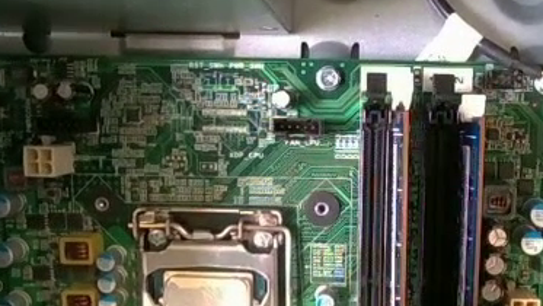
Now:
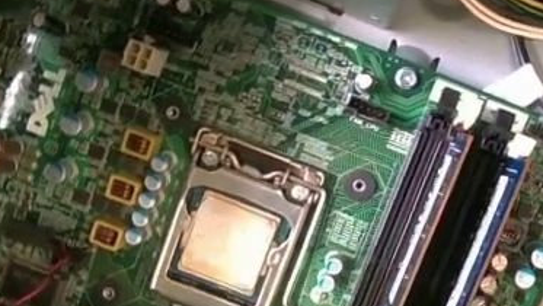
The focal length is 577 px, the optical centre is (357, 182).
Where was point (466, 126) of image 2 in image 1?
[406, 105]
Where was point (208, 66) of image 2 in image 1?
[120, 143]
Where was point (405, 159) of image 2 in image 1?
[359, 163]
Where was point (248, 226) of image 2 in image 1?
[221, 294]
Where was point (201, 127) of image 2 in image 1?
[136, 209]
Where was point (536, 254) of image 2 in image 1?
[535, 213]
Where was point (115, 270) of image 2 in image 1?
out of view
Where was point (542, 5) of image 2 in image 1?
out of view
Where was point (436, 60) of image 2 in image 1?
[355, 47]
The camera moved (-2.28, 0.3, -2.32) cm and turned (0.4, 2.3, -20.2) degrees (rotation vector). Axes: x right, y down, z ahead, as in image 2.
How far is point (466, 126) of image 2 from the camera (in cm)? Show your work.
Same point in image 1: (406, 105)
Lens distortion: small
Corrected for the turn = (406, 105) rotated by (-0.4, -2.3, 20.2) degrees = (406, 127)
Parallax in x = 406 - 466 = -60 px
Pixels from centre = 406 - 357 = 49 px
Depth = (focal length × move right - pixels from centre × move ahead) / parallax = (577 × (-2.28) - 49 × (-2.32)) / (-60) = (-1315.56 - (-113.68)) / (-60) = -1201.88 / (-60) = 20.0 cm
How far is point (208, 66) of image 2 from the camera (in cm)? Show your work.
Same point in image 1: (120, 143)
Lens distortion: small
Corrected for the turn = (120, 143) rotated by (-0.4, -2.3, 20.2) degrees = (121, 62)
Parallax in x = 121 - 208 = -87 px
Pixels from centre = 121 - 357 = -236 px
Depth = (focal length × move right - pixels from centre × move ahead) / parallax = (577 × (-2.28) - (-236) × (-2.32)) / (-87) = (-1315.56 - 547.52) / (-87) = -1863.08 / (-87) = 21.4 cm
